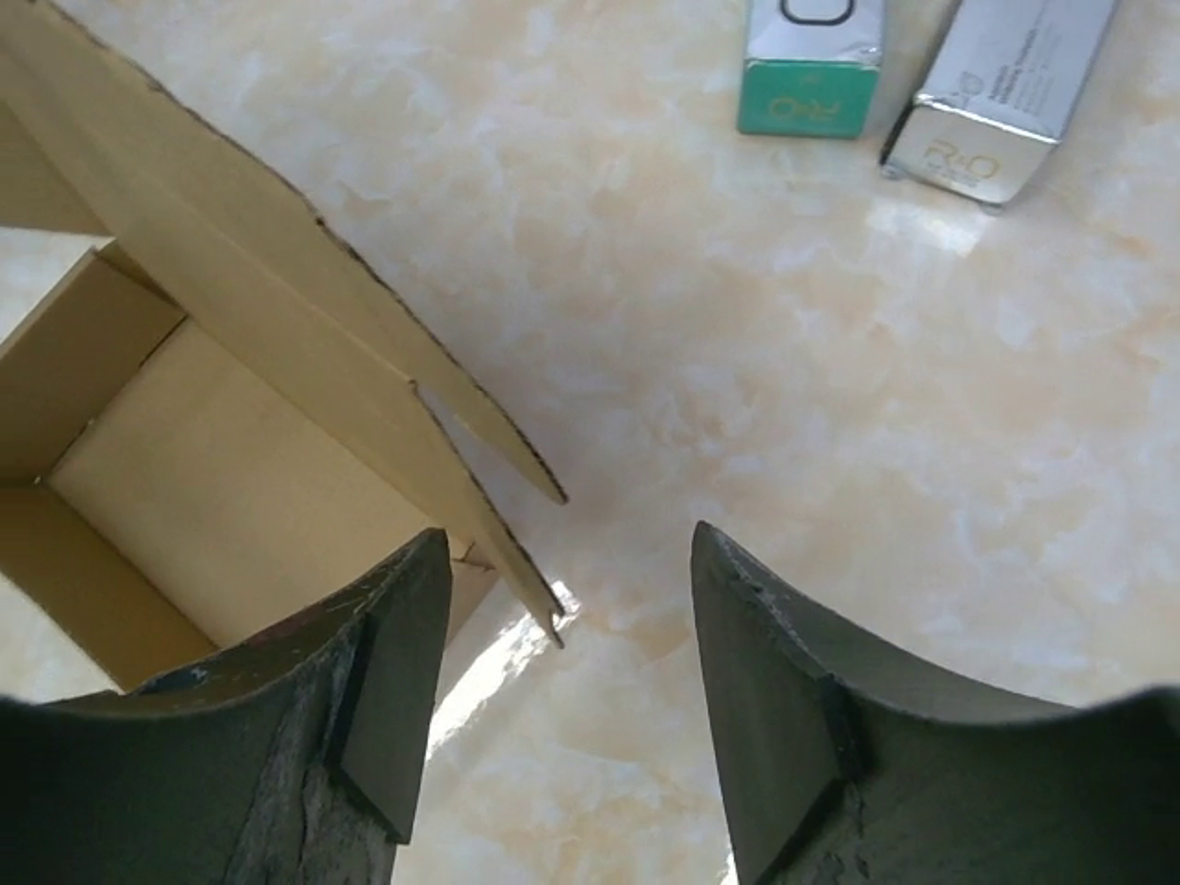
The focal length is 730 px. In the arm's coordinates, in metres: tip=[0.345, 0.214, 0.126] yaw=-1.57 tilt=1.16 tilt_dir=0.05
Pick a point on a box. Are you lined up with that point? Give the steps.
Box: pixel (992, 106)
Where the gripper would land if lowered straight down: (611, 592)
Error right in the image: about 0.129 m
Error up in the image: about 0.151 m
Image right, in the arm's axes = (cos(yaw), sin(yaw)) = (cos(-1.57), sin(-1.57)) = (0.001, -1.000)
Image up, in the arm's axes = (-sin(yaw), cos(yaw)) = (1.000, 0.001)
Move = error right * image right + error up * image up = 0.129 * (0.001, -1.000) + 0.151 * (1.000, 0.001) = (0.151, -0.129) m
New position = tip + move = (0.345, 0.214) + (0.151, -0.129) = (0.496, 0.085) m
Length of the move = sqrt(0.151^2 + (-0.129)^2) = 0.199 m
Lined up (within 0.02 m)? 0.199 >= 0.02, so no
